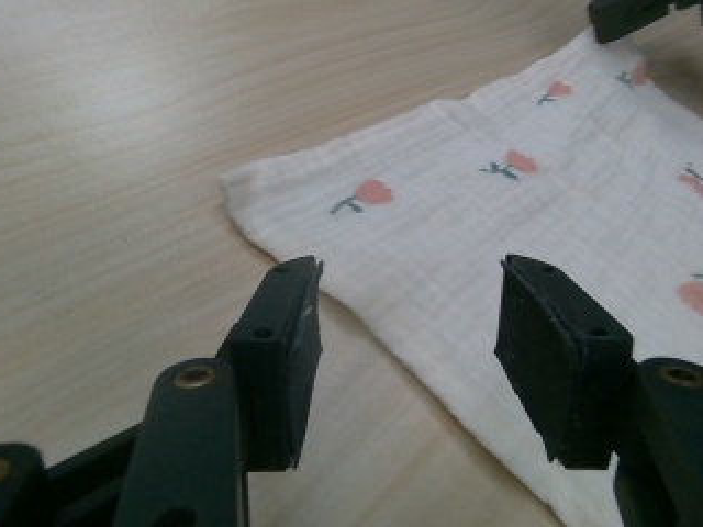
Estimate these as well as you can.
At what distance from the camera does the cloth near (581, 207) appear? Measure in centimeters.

roughly 21.7 cm

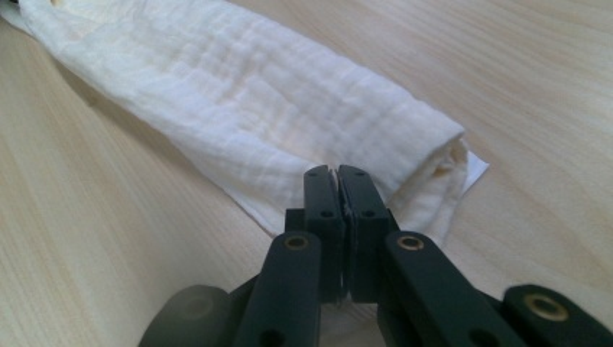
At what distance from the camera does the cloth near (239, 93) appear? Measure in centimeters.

roughly 13.8 cm

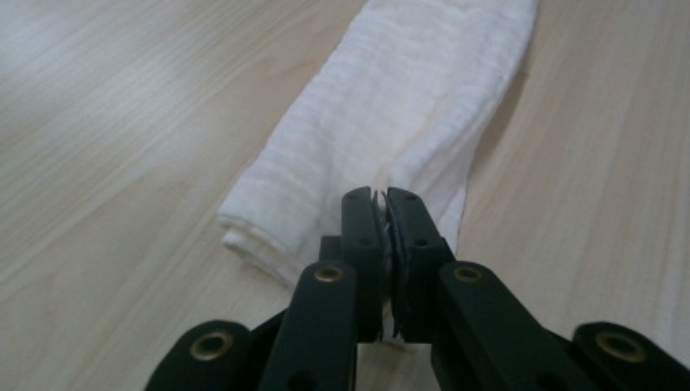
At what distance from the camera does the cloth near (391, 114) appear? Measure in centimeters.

roughly 14.0 cm

